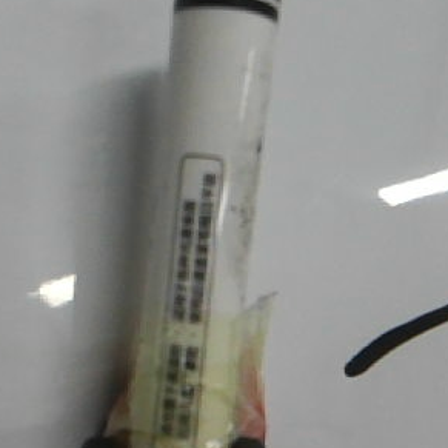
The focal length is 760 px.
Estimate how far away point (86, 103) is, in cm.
11.9
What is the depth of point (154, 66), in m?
0.122
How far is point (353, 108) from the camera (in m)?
0.137
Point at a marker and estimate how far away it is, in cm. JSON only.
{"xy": [182, 425], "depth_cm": 10.1}
